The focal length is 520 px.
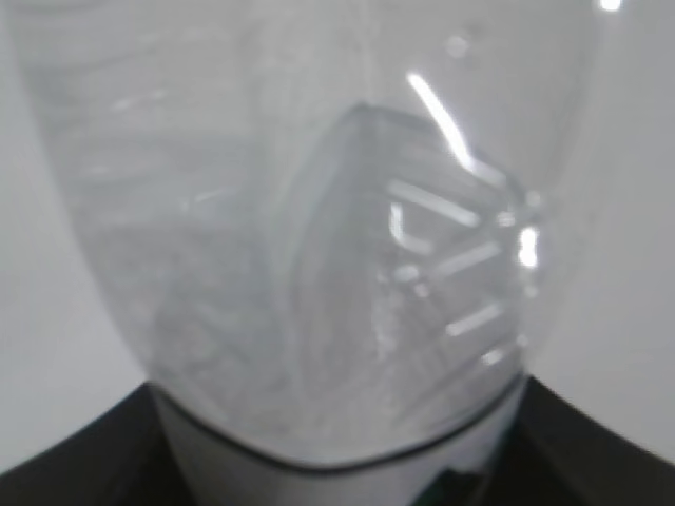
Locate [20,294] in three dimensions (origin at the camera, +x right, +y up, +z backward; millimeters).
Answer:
(-161, -31, -263)

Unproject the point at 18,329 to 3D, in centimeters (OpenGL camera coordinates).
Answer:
(-16.1, -4.8, -26.1)

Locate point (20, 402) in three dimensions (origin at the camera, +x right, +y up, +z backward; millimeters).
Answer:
(-158, -84, -258)

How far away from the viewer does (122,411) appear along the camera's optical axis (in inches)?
3.20

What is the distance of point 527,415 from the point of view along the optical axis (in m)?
0.080

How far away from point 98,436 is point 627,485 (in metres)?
0.069

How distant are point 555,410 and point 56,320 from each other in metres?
0.255

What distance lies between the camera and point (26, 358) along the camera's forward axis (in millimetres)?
260

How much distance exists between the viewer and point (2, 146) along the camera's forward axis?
0.876ft

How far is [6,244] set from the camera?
26.6cm

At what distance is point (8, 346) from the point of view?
26.0cm

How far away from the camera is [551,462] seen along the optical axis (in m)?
0.067

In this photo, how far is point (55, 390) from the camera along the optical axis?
10.30 inches

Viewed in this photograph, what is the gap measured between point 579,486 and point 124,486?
5.4 centimetres

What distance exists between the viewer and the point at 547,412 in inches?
3.18
